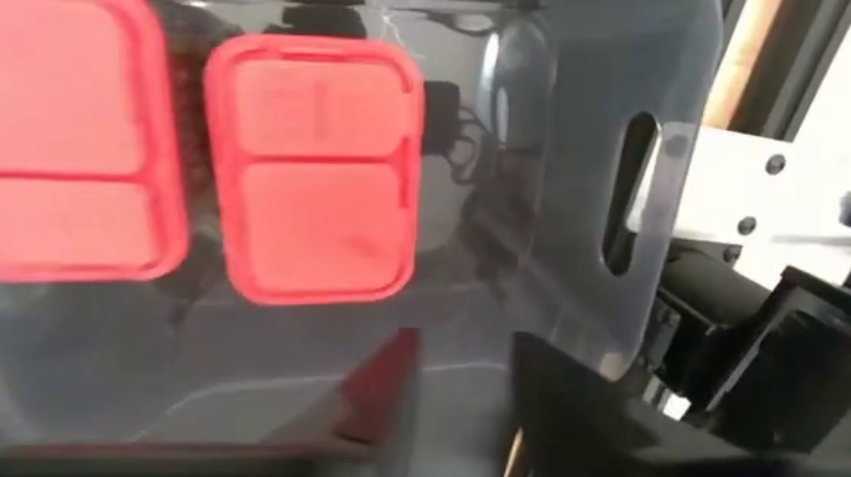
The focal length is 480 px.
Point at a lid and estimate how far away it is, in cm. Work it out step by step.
Location: (315, 103)
Edges: (314, 37), (314, 302)
Size in pixels = 302 - 37 = 265 px
Actual size ≈ 6.6 cm
Depth = focal length * actual size / size in pixels = 480 * 6.6 / 265 = 12.0 cm
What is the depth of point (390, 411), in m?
0.068
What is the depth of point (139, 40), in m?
0.099
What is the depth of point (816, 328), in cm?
12.5
